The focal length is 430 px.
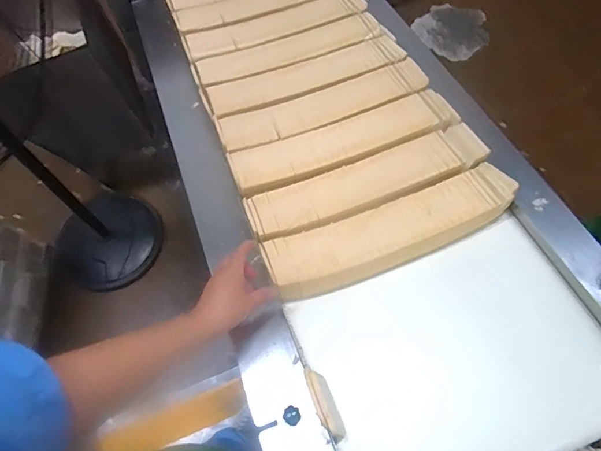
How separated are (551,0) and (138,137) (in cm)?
205.2

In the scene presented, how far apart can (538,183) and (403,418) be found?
445mm

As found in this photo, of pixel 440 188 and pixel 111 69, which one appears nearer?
pixel 440 188

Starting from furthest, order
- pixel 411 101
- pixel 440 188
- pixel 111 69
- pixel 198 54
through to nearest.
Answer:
pixel 111 69, pixel 198 54, pixel 411 101, pixel 440 188

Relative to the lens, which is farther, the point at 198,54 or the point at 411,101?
the point at 198,54

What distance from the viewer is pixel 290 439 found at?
0.534m

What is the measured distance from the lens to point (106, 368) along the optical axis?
1.317 feet

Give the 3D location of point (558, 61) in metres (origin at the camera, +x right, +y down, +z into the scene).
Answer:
(1.268, -0.805, 2.122)

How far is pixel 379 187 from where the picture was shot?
0.652 meters

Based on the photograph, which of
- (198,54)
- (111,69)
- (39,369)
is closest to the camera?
(39,369)

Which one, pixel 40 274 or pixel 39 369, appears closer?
pixel 39 369

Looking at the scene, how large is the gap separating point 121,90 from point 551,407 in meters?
1.447

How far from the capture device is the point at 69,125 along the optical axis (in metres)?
1.419

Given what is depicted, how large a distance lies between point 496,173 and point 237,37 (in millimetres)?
564

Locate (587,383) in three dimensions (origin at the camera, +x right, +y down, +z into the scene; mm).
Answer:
(365, 200, 550)

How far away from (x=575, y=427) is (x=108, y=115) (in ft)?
5.015

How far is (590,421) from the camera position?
1.738 ft

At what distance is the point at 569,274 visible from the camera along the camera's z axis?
24.82 inches

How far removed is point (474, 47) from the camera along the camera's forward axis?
219.2cm

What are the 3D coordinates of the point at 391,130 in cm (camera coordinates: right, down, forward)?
(15.2, -15.7, 71.9)

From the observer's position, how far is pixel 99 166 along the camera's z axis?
1700 mm

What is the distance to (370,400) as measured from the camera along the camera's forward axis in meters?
0.604

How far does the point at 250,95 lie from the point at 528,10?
2040 mm
